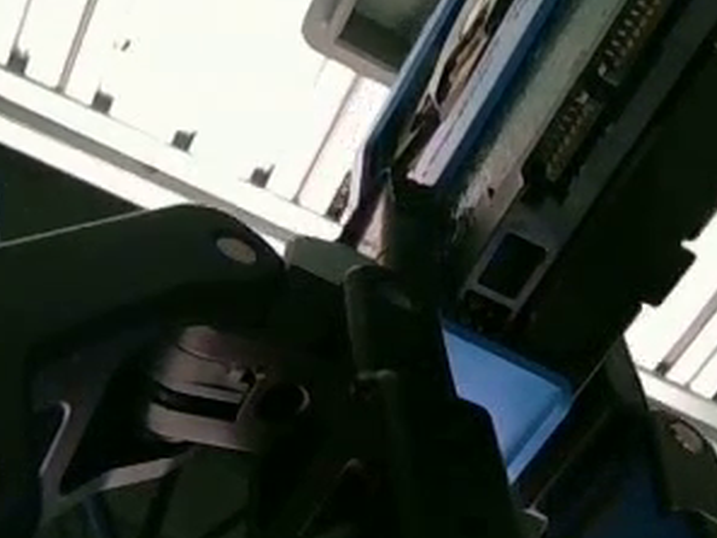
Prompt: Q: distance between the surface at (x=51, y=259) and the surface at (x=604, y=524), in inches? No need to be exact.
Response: about 3 inches

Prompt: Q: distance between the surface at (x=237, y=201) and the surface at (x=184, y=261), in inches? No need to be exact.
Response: about 15 inches

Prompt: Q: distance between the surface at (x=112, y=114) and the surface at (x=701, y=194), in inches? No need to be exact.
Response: about 15 inches

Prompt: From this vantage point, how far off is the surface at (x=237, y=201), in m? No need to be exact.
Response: about 0.48 meters

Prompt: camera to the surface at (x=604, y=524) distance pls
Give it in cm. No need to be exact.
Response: about 12 centimeters

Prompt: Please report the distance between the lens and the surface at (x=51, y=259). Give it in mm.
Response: about 99 millimeters

